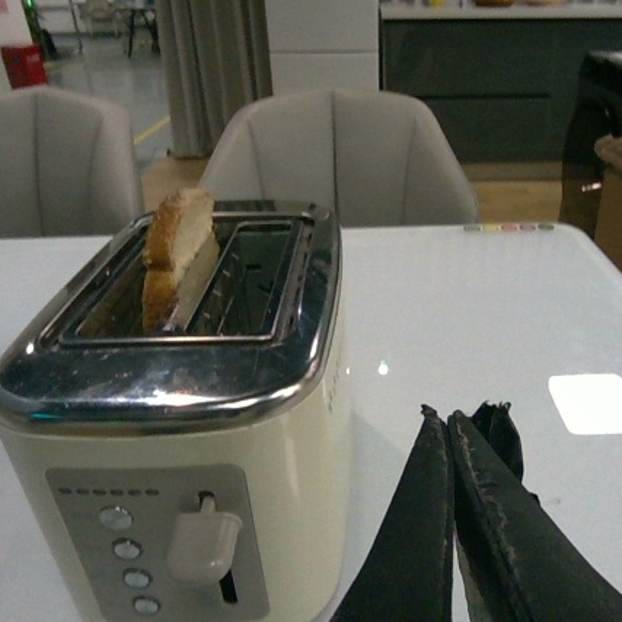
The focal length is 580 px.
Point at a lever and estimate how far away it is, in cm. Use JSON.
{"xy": [204, 544], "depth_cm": 22.8}
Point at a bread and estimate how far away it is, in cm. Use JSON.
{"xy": [178, 255], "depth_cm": 31.6}
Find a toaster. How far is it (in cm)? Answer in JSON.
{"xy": [169, 445], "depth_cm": 22.7}
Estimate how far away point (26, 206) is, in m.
0.989
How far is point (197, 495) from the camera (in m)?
0.239
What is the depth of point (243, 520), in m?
0.248
